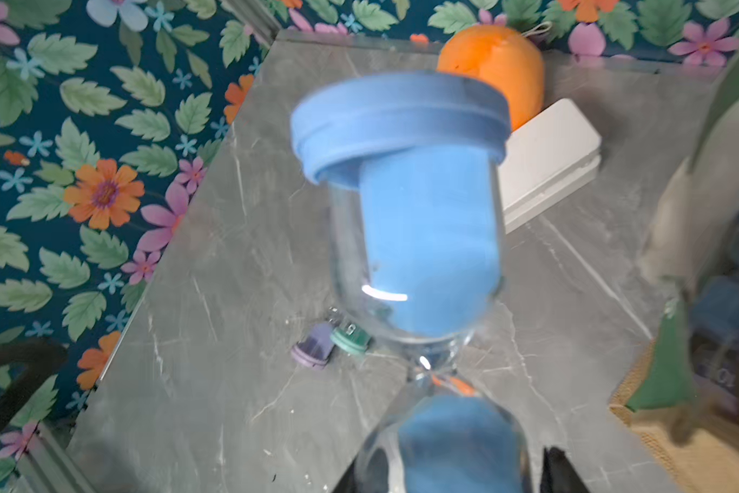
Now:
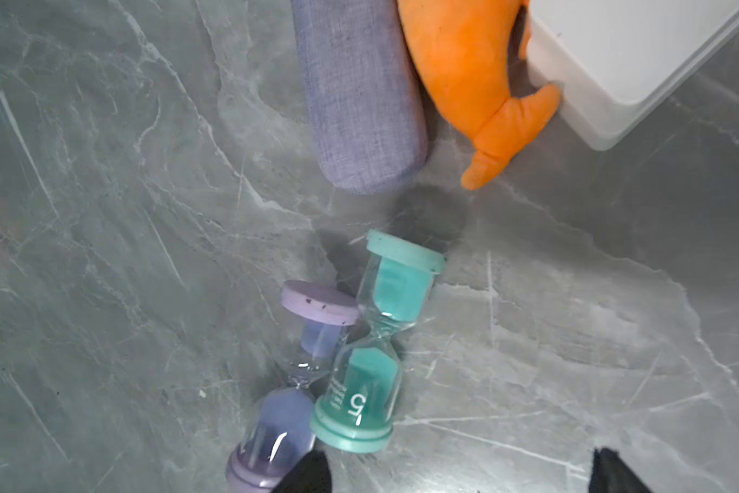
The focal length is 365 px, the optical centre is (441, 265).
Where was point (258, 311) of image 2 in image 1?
[322, 287]
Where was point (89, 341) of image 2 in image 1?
[243, 286]
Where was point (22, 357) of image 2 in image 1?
[211, 288]
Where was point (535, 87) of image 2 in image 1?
hidden
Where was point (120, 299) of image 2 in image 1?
[262, 269]
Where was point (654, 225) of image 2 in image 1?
[505, 282]
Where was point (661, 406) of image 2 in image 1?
[488, 369]
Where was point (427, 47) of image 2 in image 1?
hidden
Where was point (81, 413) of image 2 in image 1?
[230, 320]
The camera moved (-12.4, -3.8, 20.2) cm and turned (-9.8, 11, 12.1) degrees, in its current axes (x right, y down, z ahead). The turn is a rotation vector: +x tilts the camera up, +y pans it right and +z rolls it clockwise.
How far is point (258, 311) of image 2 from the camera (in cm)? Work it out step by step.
In image 1: (322, 287)
Lens distortion: small
Without the rotation = (322, 287) rotated by (9.8, -11, -12.1) degrees = (240, 258)
Disparity in y = 258 - 311 = -53 px
Pixels from centre = 258 - 265 = -7 px
Depth = (focal length * move down - pixels from centre * move ahead) / disparity = (365 * (-3.8) - (-7) * 20.2) / (-53) = (-1387 - (-141.4)) / (-53) = -1245.6 / (-53) = 23.5 cm
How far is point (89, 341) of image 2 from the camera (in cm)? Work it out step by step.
In image 1: (243, 286)
Lens distortion: small
Without the rotation = (243, 286) rotated by (9.8, -11, -12.1) degrees = (146, 277)
Disparity in y = 277 - 341 = -64 px
Pixels from centre = 277 - 265 = 12 px
Depth = (focal length * move down - pixels from centre * move ahead) / disparity = (365 * (-3.8) - 12 * 20.2) / (-64) = (-1387 - 242.4) / (-64) = -1629.4 / (-64) = 25.5 cm
